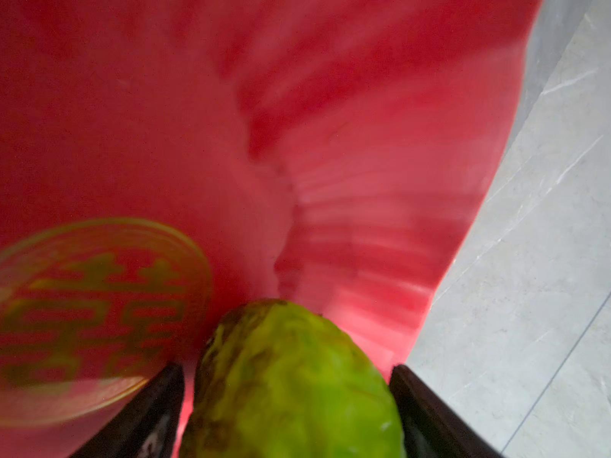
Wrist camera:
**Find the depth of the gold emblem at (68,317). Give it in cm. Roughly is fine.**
6 centimeters

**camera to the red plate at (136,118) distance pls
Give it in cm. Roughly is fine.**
5 centimeters

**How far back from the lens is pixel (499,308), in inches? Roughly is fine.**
18 inches

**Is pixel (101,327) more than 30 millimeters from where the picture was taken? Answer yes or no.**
yes

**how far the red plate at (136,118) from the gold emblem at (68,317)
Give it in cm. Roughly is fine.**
5 centimeters

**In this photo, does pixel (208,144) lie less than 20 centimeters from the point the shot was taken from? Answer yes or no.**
yes

